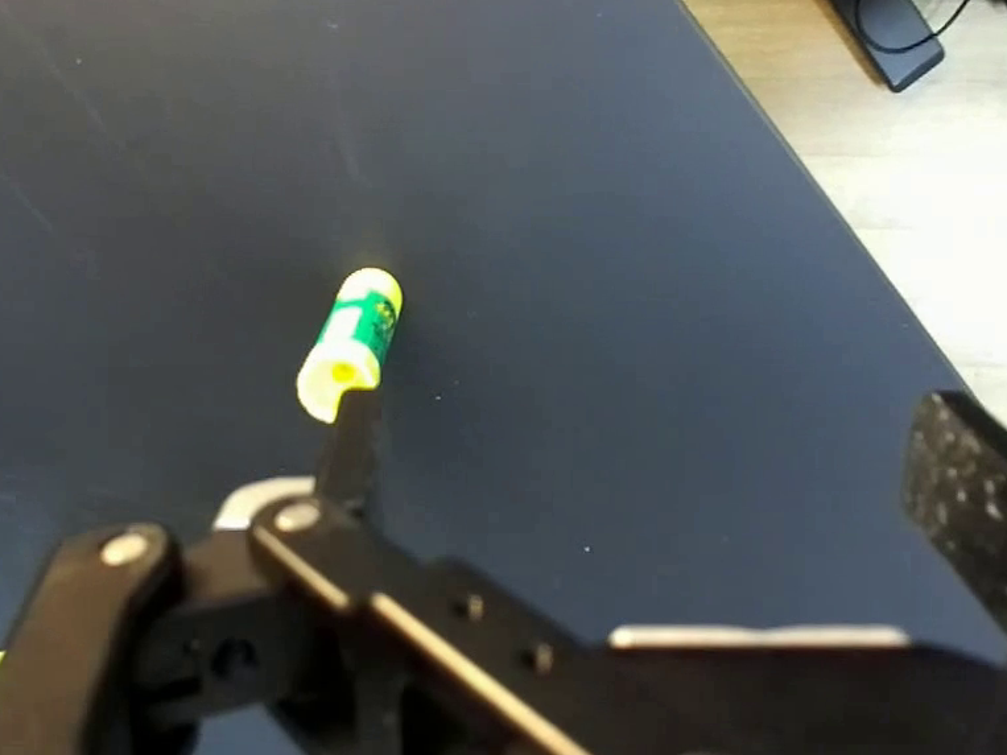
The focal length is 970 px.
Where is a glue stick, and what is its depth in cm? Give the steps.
Location: (353, 345)
Opposite edges: (321, 331), (384, 361)
Size in pixels = √((384 - 321)² + (361 - 331)²) = 70 px
True size ≈ 3.0 cm
Depth = focal length · true size / size in pixels = 970 · 3.0 / 70 = 41.6 cm
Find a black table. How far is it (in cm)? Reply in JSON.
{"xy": [481, 127], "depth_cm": 45.6}
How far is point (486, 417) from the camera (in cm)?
50.9
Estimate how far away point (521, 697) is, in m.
0.079
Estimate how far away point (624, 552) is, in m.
0.534
